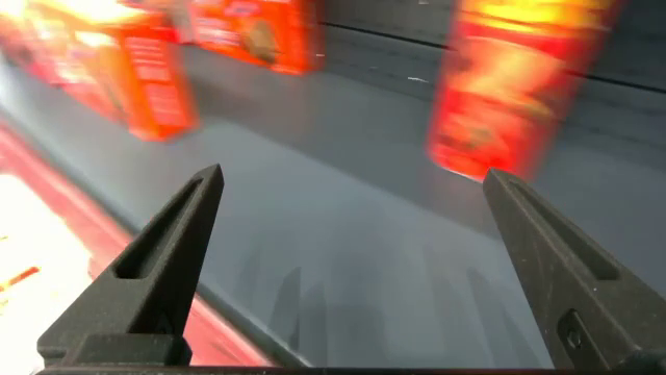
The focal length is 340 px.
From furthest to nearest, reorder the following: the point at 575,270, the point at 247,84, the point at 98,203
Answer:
the point at 247,84 → the point at 98,203 → the point at 575,270

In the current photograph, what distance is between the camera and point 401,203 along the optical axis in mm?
256

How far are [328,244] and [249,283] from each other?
0.186 ft

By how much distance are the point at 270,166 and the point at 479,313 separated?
0.190 meters

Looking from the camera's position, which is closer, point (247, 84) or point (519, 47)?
point (519, 47)

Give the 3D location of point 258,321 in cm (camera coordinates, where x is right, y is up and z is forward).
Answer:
(-4.1, -7.6, 19.1)

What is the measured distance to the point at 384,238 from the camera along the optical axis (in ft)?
0.765

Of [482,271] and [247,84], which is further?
[247,84]

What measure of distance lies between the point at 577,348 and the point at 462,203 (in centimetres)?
18.7

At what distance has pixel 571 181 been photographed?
0.273 m

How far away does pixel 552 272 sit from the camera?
8.4 centimetres

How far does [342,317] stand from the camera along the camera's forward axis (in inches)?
7.60

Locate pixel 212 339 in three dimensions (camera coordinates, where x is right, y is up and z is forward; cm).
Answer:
(-6.6, -8.4, 18.7)

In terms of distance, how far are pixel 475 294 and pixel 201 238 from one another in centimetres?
16.8

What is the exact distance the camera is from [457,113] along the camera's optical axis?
9.76 inches

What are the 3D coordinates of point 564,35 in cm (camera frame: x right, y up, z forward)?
(13.0, 8.4, 18.8)

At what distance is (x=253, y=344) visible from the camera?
0.600ft

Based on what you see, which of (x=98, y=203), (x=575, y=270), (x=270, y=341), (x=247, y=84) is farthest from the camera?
(x=247, y=84)

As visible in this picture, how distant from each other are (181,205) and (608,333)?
0.107m

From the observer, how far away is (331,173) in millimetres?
282

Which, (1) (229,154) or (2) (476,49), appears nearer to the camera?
(2) (476,49)

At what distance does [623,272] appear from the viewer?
7.6 centimetres

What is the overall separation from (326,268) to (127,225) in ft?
0.475
